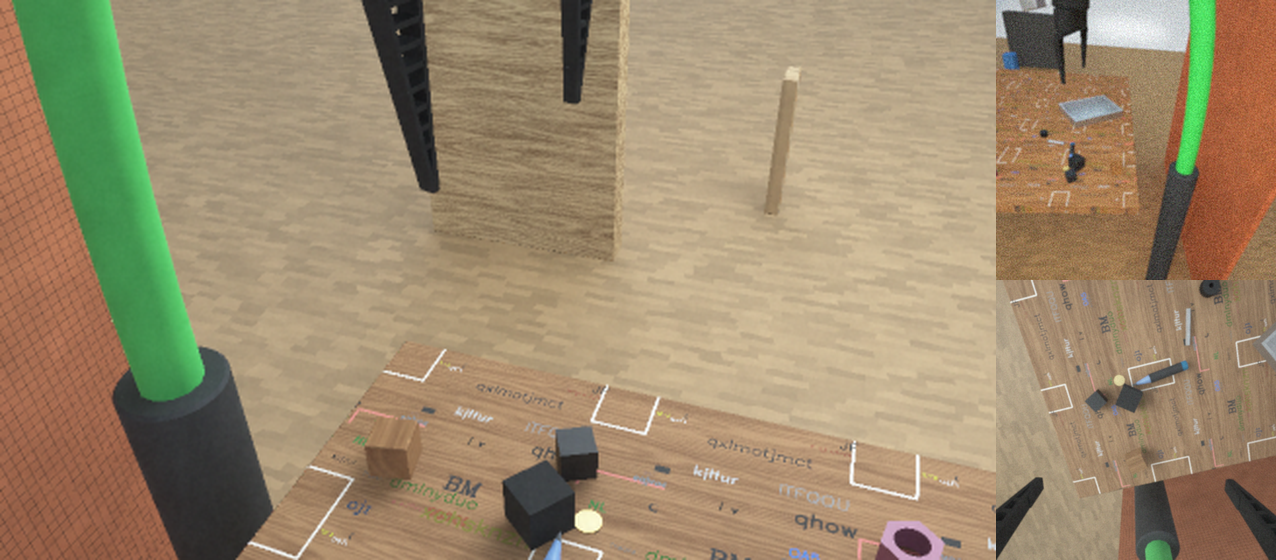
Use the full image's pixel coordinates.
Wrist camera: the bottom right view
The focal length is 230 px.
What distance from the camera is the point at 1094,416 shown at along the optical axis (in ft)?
1.35

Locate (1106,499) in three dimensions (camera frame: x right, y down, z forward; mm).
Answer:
(-154, 413, 1205)

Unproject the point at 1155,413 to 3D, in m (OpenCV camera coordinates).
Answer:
(0.034, -0.012, 0.411)

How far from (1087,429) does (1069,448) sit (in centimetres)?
5.0

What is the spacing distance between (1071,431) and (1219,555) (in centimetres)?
51.8

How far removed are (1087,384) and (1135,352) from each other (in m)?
0.10

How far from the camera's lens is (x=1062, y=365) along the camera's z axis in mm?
385

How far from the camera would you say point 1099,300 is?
360mm

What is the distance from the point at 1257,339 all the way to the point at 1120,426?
0.27 m

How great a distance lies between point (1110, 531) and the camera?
125.8cm

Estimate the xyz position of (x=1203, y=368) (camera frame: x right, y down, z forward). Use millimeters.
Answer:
(114, -86, 392)

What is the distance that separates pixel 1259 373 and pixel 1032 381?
0.93 m

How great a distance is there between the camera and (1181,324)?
0.37 m

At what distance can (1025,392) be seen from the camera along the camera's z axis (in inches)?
41.23

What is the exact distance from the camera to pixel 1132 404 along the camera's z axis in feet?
1.22

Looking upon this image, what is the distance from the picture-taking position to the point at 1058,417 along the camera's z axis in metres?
0.41

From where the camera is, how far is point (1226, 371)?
0.39m
